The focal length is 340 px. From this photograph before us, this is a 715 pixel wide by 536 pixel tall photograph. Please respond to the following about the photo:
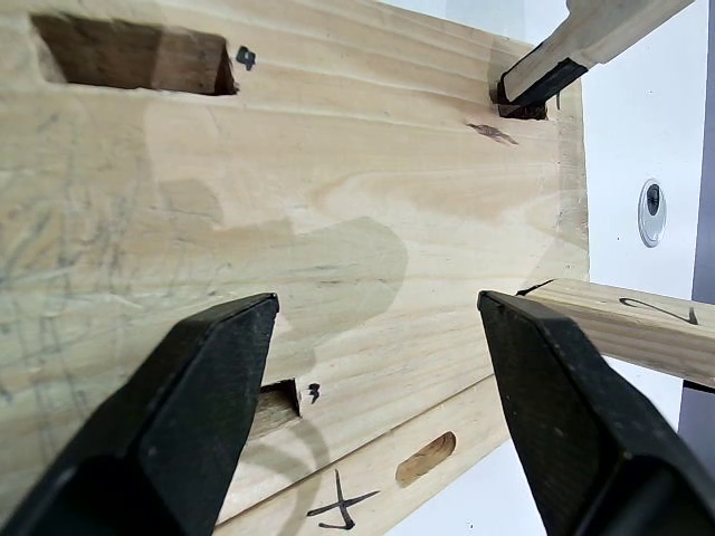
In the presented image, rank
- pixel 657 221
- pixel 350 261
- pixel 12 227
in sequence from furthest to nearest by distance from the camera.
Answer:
pixel 657 221, pixel 350 261, pixel 12 227

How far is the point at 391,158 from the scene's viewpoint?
0.136 metres

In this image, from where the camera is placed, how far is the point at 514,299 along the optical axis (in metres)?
0.092

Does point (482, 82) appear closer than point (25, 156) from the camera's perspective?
No

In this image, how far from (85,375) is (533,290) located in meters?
0.192

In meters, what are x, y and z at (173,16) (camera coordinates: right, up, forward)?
(-0.058, 0.079, 0.100)

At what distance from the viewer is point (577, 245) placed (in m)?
0.225

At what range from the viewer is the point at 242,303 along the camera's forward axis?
8.7cm

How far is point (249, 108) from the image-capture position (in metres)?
0.107

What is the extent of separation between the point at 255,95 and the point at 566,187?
0.198 meters

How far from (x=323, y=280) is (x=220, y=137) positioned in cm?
5.5

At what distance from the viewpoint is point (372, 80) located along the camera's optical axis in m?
0.130

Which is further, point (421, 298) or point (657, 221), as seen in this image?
point (657, 221)

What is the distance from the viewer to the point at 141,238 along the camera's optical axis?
95mm

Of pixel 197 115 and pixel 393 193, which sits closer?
pixel 197 115

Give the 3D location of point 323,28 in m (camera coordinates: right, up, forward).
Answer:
(-0.016, 0.089, 0.118)

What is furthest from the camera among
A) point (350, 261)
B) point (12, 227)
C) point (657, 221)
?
point (657, 221)

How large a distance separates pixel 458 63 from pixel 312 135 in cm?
8.4

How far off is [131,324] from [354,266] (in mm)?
72

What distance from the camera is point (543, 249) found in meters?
0.193

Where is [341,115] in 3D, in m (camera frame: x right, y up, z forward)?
(-0.010, 0.061, 0.124)

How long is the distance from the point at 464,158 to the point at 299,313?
10.4 cm

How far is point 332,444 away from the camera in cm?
12.5
